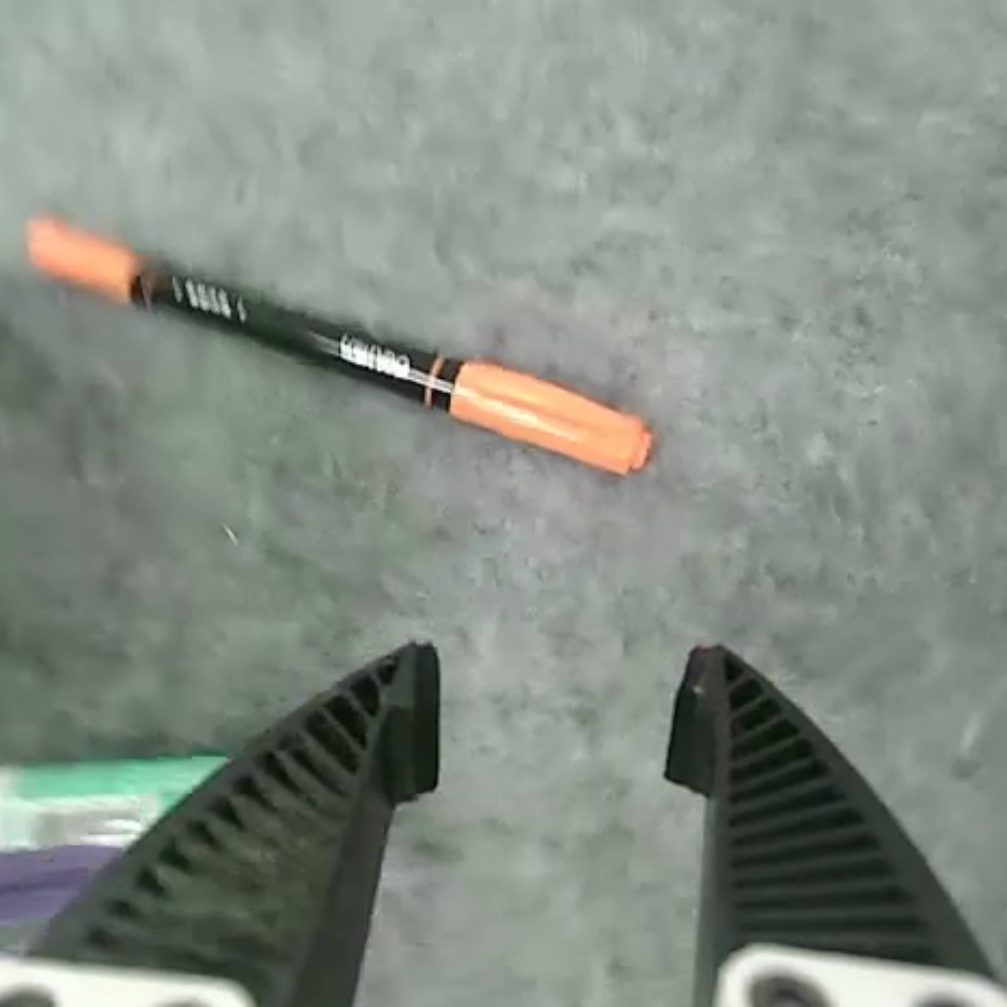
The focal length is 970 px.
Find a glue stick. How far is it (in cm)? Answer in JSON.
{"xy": [74, 805], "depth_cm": 18.0}
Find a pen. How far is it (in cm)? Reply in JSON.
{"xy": [341, 348], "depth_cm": 20.7}
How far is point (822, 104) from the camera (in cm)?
21.4
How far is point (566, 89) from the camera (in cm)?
21.9
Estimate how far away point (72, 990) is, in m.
0.072
